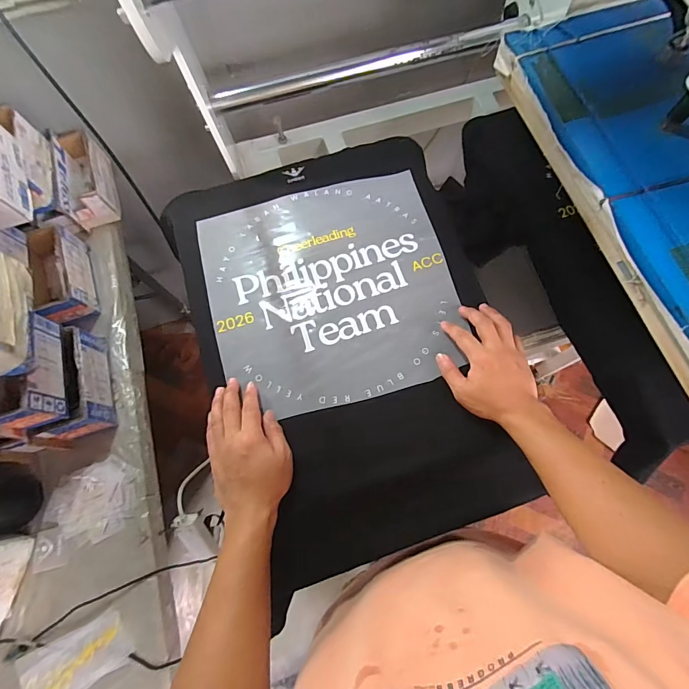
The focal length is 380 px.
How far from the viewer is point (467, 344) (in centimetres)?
46.8

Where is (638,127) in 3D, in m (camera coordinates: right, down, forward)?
(0.381, -0.279, 0.459)

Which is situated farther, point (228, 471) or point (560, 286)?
point (560, 286)

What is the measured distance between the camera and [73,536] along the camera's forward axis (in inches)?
24.19

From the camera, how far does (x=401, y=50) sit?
61.8cm

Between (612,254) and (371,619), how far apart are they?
0.484 meters

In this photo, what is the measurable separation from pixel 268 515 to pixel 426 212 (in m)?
0.470

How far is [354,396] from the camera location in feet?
1.646

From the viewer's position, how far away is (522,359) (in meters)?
0.468

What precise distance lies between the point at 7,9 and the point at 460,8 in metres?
0.769

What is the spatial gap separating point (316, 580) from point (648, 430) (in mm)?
480

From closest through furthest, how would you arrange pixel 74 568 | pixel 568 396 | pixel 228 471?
pixel 228 471
pixel 74 568
pixel 568 396

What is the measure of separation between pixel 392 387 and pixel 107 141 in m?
0.725

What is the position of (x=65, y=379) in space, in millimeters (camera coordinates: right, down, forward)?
(-417, 52, 606)

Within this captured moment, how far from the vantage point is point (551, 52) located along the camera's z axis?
516 mm

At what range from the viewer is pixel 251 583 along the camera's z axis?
38.9 cm

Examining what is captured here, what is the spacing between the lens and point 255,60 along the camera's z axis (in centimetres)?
76.6

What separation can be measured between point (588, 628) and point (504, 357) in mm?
279

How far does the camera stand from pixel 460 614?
0.294m

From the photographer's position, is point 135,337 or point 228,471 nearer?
point 228,471

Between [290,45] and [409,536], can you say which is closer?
[409,536]

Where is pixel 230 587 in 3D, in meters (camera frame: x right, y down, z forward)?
(-0.108, 0.237, 0.381)

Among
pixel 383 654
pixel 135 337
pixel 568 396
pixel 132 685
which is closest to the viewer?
pixel 383 654
